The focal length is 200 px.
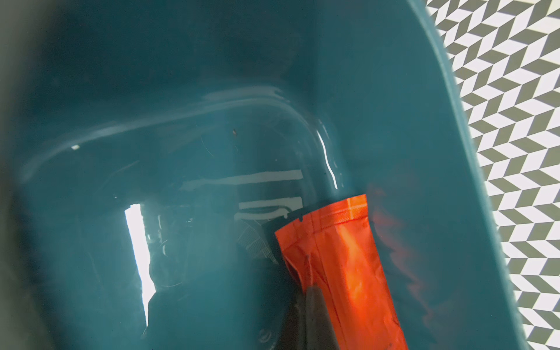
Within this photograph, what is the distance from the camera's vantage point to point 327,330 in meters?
0.064

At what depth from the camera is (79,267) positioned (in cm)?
8.7

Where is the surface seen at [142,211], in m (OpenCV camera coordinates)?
(-0.070, 0.014, 0.093)

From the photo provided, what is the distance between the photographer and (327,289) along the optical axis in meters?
0.095

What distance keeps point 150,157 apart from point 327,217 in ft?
0.299

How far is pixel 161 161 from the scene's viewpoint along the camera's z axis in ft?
0.306

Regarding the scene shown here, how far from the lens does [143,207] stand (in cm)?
9.3

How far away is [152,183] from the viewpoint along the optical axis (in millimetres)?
93

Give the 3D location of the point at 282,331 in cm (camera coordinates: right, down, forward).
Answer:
(-0.2, 4.7, 6.5)

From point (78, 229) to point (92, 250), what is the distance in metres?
0.010

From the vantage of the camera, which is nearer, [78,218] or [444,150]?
[444,150]

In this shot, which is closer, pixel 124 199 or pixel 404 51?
pixel 404 51

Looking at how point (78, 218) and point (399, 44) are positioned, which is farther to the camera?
point (78, 218)

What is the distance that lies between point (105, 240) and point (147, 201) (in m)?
0.023

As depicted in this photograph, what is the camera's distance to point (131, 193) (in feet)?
0.299

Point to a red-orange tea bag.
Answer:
(341, 257)

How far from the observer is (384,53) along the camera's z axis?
0.209 ft
